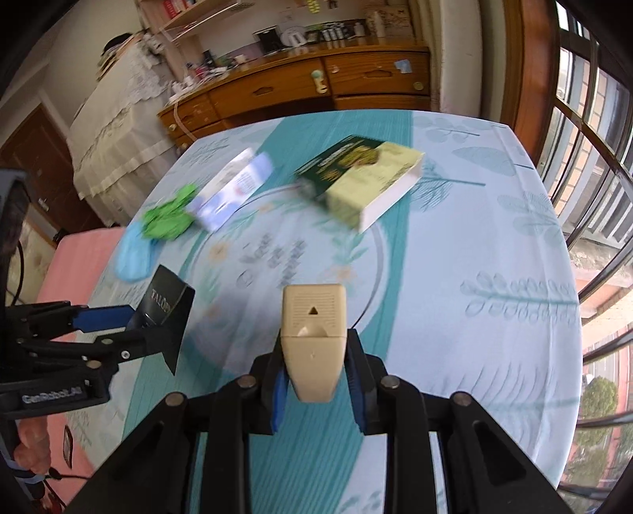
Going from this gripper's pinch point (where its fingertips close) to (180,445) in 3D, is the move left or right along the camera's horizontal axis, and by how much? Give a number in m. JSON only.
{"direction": "left", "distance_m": 0.040}

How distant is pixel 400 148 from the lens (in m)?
0.204

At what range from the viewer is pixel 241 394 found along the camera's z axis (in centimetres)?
7.2

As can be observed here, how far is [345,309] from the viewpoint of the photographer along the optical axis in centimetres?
9.1

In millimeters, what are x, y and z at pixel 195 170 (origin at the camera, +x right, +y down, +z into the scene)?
(-220, -184, 370)

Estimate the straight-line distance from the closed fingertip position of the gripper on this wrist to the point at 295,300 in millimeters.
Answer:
47

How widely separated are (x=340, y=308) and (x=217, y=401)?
0.055 meters

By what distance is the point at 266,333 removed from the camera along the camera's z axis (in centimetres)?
18.2

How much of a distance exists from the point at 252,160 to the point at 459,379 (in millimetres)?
300

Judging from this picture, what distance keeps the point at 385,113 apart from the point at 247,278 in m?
0.324

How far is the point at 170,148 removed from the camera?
1.020 m

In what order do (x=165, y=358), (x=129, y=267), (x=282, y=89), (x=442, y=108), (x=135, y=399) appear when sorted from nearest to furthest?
(x=165, y=358) < (x=135, y=399) < (x=129, y=267) < (x=442, y=108) < (x=282, y=89)

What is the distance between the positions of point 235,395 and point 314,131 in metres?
0.359

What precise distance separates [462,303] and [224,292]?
20.2 cm

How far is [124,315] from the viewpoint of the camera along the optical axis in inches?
5.99

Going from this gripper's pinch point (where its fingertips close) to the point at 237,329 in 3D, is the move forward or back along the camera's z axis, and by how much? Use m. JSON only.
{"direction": "forward", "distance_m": 0.061}

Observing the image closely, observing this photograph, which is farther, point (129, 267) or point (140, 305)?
point (129, 267)

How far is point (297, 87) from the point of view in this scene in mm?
655

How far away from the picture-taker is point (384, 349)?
155 millimetres

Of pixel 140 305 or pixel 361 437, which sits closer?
pixel 361 437

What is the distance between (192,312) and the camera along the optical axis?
0.693ft

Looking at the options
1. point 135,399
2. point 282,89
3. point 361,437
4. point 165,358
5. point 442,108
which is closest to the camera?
point 361,437

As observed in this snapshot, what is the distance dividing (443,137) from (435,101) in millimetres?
466

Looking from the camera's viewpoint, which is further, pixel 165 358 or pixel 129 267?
pixel 129 267

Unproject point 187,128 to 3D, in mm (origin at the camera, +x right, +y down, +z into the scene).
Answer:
(-602, -665, 857)

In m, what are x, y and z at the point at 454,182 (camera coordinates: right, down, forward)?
(0.144, -0.095, 0.212)

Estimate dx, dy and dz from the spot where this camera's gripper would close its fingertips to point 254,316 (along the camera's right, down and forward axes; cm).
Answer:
(-5.3, 0.0, 6.4)
